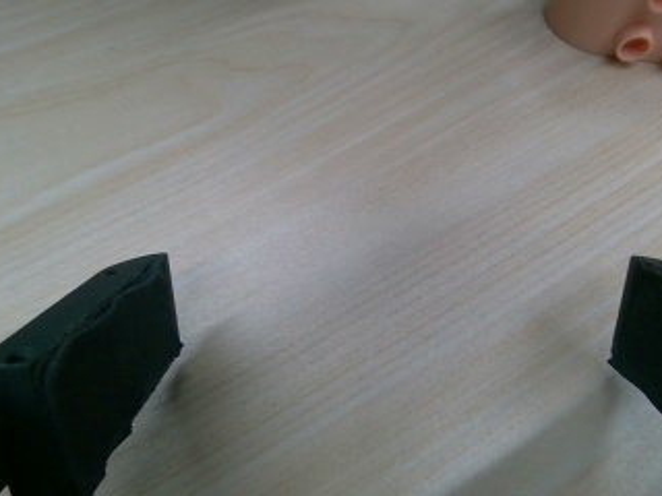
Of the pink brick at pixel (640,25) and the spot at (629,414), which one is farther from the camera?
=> the pink brick at pixel (640,25)
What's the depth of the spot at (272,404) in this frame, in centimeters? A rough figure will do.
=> 10 cm
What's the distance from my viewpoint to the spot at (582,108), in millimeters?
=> 128 mm
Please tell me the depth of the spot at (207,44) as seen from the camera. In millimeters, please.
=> 148 mm
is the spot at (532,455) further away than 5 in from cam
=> no
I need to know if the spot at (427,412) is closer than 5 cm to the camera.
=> no
